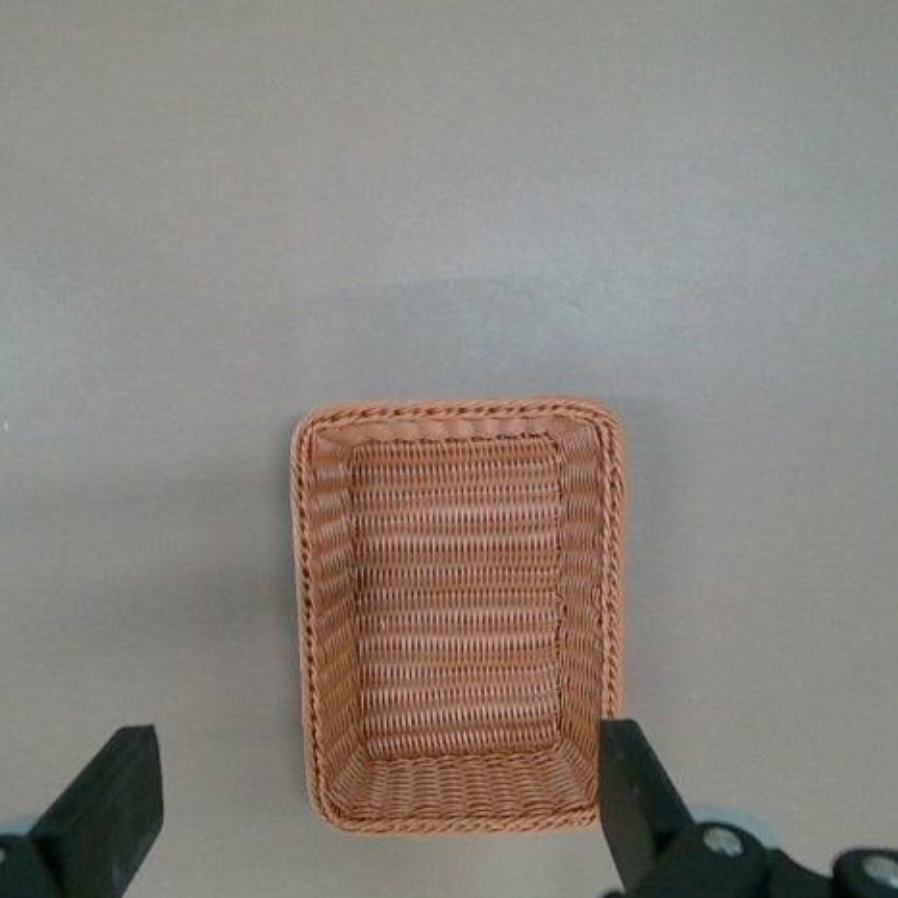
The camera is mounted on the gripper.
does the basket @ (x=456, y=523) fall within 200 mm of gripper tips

No

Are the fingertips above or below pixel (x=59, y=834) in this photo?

Above

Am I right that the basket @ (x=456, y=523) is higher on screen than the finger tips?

Yes

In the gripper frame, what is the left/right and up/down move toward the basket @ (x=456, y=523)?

36 mm to the right / 39 mm down

